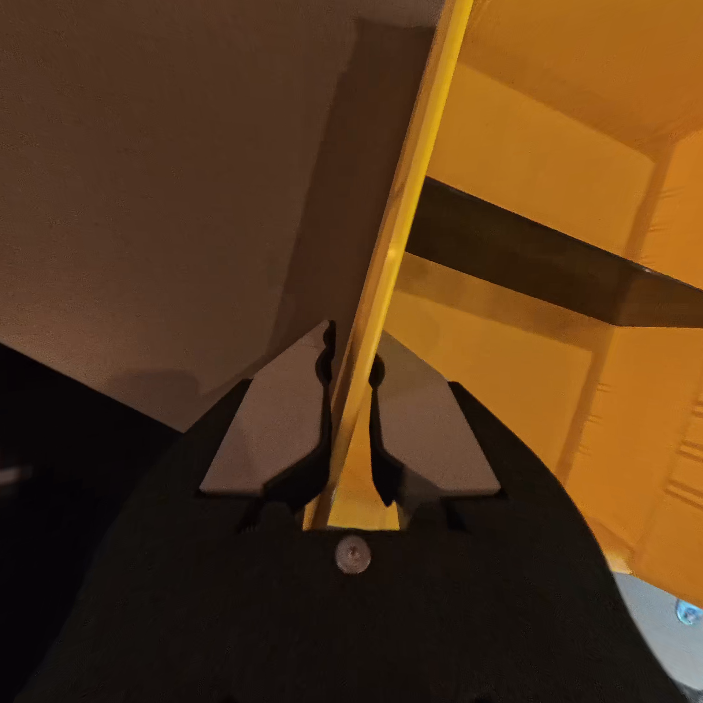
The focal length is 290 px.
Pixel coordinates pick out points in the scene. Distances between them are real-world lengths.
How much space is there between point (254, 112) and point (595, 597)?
0.229m

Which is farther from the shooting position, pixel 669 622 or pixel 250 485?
pixel 669 622

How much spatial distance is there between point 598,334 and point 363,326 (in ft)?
0.672

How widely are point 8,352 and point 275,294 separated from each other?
142 millimetres

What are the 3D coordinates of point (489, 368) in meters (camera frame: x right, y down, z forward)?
(0.093, 0.012, 0.200)

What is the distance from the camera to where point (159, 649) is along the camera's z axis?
0.040 m

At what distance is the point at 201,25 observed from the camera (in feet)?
0.514

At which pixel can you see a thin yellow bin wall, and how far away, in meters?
[414, 190], 0.086 meters

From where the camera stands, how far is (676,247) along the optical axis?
7.26 inches

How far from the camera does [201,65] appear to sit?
158 millimetres

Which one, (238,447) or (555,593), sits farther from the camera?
(238,447)

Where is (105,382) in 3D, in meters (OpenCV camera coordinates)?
(-0.138, 0.018, 0.165)

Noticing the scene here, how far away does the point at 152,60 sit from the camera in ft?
0.507

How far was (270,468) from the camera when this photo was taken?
0.068m

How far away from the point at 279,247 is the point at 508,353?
0.539 feet

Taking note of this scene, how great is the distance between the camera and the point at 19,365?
0.516 ft

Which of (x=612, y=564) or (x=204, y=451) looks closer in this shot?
(x=204, y=451)

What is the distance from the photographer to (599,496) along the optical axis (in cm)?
19.8
